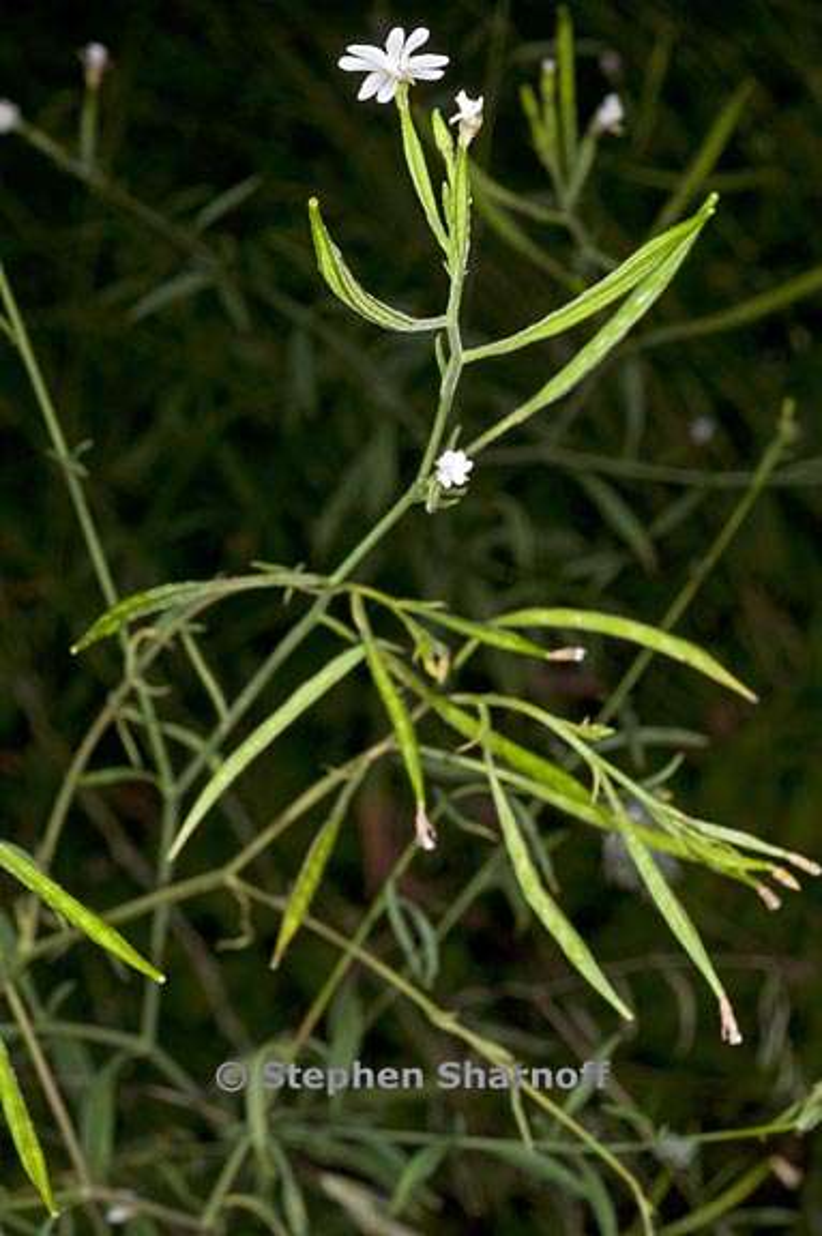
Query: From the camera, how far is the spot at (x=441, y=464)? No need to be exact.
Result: 0.25 m.
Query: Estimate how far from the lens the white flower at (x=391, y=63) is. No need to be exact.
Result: 0.24 m.
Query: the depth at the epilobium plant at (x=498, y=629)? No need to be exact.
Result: 0.28 m.
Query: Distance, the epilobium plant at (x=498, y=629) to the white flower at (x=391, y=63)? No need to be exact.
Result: 0.06 m.
